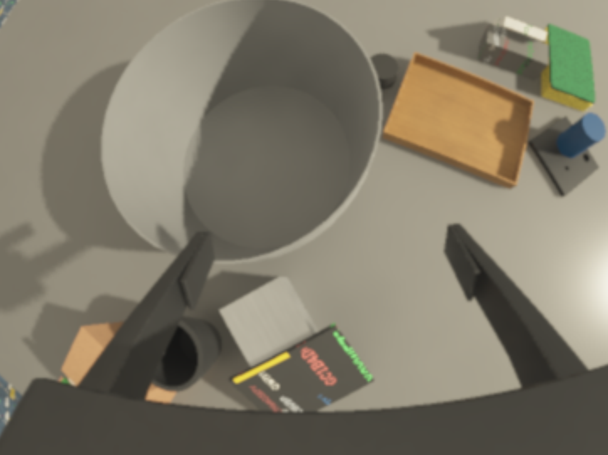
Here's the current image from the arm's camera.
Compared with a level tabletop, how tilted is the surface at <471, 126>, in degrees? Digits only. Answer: 0
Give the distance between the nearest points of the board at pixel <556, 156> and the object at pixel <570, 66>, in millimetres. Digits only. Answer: 20
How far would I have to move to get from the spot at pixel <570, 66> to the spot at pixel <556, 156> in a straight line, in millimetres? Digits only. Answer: 126
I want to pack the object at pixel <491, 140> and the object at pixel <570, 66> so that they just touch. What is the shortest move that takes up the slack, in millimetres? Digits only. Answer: 30
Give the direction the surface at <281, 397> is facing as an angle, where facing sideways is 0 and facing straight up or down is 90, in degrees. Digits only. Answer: 55
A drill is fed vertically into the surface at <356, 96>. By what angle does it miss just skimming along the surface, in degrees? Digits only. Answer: 9
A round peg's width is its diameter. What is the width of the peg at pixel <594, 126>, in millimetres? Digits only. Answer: 34
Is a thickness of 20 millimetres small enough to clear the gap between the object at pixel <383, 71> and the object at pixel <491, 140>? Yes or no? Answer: no
